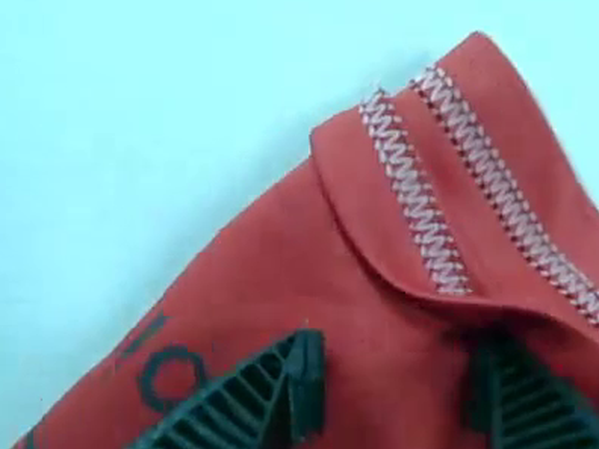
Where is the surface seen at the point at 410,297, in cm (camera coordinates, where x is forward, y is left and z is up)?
(13.1, -2.2, -1.4)

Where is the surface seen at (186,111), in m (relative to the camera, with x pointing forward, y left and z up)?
(0.159, 0.025, 0.026)

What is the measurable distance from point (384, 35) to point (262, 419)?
90 mm

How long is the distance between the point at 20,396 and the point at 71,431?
0.102 feet

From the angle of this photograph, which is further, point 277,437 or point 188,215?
point 188,215

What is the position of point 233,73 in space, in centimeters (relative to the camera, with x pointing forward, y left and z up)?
(15.8, 1.5, 3.4)

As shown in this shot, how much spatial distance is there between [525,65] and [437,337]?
0.064m

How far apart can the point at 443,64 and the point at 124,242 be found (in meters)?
0.082

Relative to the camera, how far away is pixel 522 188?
136 mm

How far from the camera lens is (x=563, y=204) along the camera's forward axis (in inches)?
5.36

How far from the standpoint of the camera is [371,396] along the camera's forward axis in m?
0.131

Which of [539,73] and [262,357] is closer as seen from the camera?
[262,357]

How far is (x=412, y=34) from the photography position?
0.152m

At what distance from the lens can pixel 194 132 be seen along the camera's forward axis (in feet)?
0.522

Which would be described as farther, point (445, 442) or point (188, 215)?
point (188, 215)

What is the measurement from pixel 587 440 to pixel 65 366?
0.386ft

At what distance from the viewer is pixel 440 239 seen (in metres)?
0.135

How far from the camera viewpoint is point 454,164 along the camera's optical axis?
137mm

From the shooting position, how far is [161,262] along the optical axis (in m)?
0.160

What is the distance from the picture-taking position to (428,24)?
0.152m

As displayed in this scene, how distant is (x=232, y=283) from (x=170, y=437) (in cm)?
4.6
